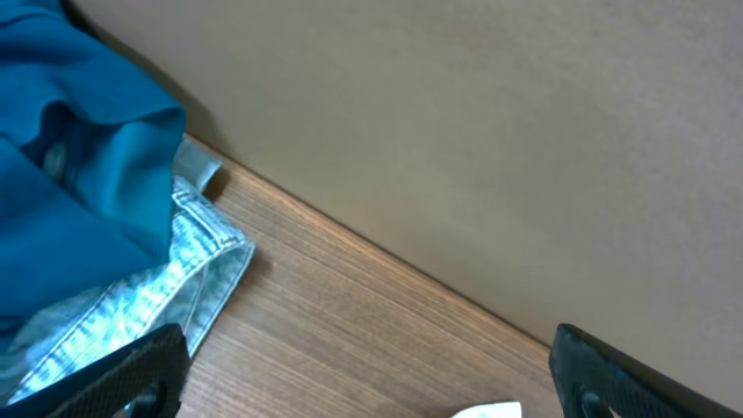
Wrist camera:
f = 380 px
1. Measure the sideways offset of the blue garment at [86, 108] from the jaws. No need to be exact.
Around 17 centimeters to the left.
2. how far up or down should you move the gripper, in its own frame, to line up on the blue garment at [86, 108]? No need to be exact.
Move the gripper 3 centimeters up.
